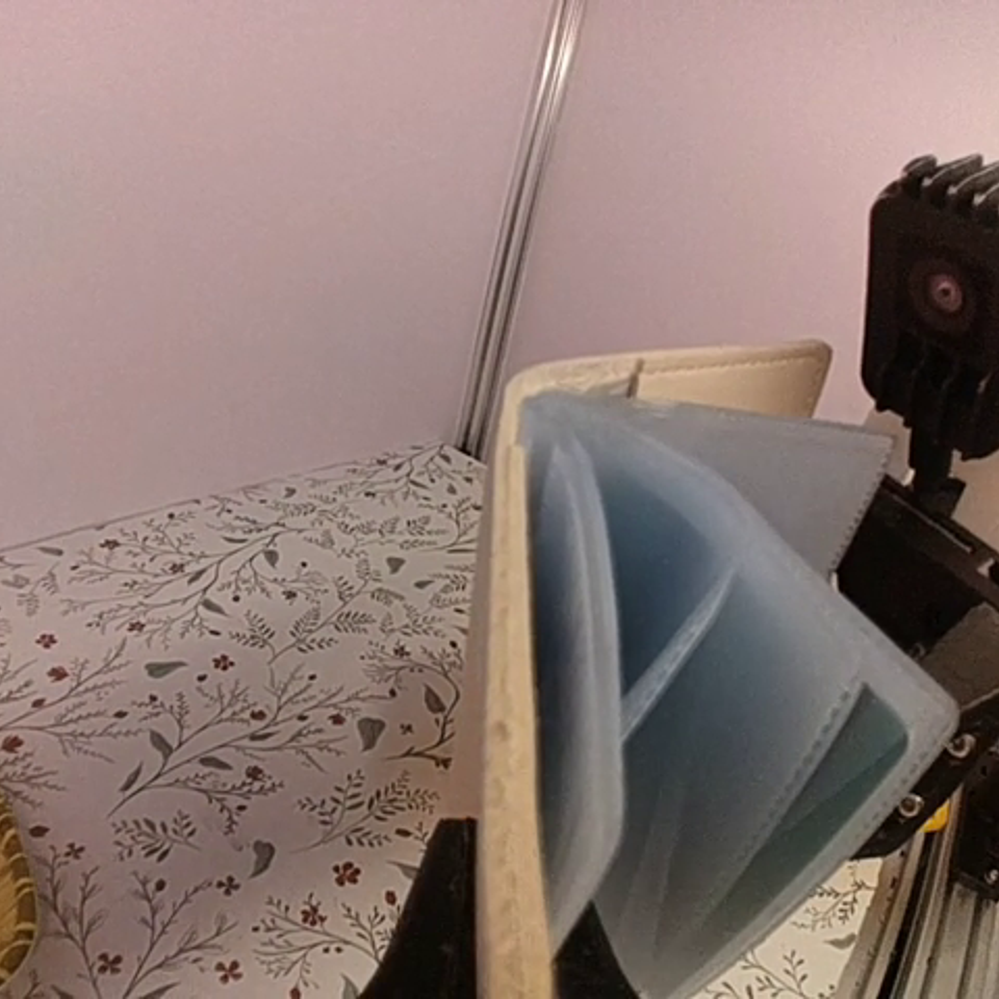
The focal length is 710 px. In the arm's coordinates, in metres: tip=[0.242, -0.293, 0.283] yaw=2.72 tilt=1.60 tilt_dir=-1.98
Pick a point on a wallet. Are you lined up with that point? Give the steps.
Wallet: at (700, 729)
Going straight down, the gripper lands at: (499, 848)
Offset right in the image ~ 0.024 m
Offset up in the image ~ 0.006 m
Image right, in the arm's axes = (cos(yaw), sin(yaw)) = (cos(2.72), sin(2.72)) = (-0.912, 0.409)
Image up, in the arm's axes = (-sin(yaw), cos(yaw)) = (-0.409, -0.912)
Move = offset right * image right + offset up * image up = 0.024 * (-0.912, 0.409) + 0.006 * (-0.409, -0.912) = (-0.024, 0.004) m
Goal = tip + move = (0.242, -0.293) + (-0.024, 0.004) = (0.218, -0.289) m
Length of the move = sqrt((-0.024)**2 + 0.004**2) = 0.024 m
Lined up (within 0.02 m)? 0.024 >= 0.02, so no
